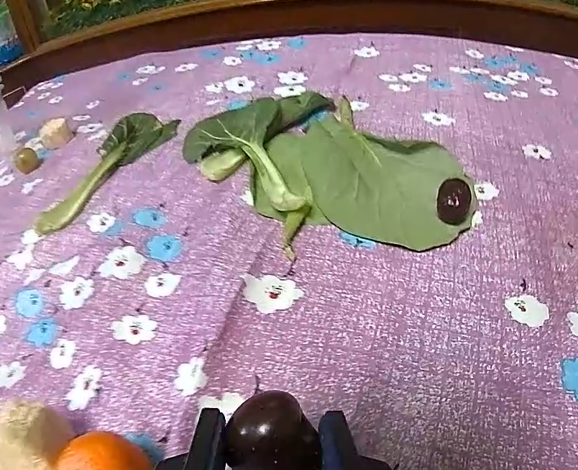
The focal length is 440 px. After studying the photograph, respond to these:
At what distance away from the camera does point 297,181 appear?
0.244 m

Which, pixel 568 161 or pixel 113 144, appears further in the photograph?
pixel 113 144

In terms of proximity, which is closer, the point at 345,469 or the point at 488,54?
the point at 345,469

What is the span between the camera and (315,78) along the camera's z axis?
0.413m

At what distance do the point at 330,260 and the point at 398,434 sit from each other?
0.092 m

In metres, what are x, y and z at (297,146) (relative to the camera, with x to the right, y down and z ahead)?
(0.006, -0.057, 0.279)

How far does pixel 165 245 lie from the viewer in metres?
0.235

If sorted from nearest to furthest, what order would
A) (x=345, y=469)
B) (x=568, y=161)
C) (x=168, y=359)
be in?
1. (x=345, y=469)
2. (x=168, y=359)
3. (x=568, y=161)

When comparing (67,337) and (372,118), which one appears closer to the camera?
(67,337)

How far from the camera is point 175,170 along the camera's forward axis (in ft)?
0.984

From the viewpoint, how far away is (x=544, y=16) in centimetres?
93.1

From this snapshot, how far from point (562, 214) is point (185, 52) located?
50.0cm

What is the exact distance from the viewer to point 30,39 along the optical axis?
1.175 m

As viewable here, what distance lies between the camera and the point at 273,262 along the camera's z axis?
21.2 cm

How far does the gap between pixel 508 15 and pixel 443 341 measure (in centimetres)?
113.8

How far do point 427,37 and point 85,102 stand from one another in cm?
41.8

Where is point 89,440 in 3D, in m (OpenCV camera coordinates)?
(-0.062, 0.062, 0.115)

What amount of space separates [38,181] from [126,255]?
17.2cm

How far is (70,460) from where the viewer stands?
0.359 ft

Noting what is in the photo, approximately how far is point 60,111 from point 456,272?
0.481 meters

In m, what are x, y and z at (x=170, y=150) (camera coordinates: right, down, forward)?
(-0.089, -0.067, 0.327)

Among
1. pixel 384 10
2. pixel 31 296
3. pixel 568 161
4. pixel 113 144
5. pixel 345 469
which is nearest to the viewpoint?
pixel 345 469

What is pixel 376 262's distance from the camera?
207 mm
